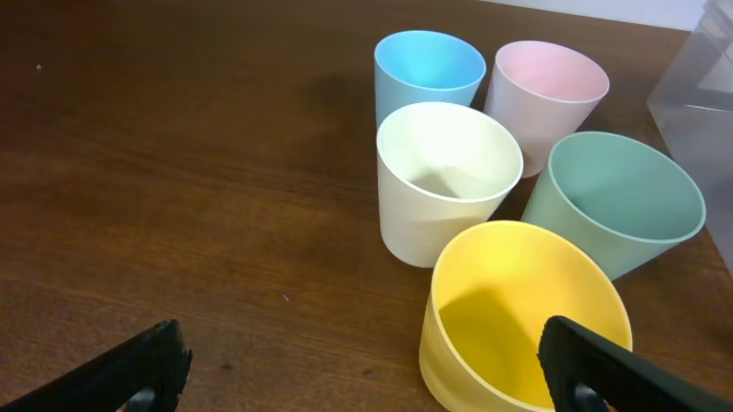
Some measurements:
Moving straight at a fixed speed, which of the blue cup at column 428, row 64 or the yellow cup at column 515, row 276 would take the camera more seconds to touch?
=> the blue cup
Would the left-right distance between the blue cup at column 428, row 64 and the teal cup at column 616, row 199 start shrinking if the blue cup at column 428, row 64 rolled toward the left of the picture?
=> no
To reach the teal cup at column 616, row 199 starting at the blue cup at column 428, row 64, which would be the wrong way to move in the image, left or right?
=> left
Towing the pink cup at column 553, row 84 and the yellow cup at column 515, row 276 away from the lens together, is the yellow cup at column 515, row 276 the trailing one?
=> yes
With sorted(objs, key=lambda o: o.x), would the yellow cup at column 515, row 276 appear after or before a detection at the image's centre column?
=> after
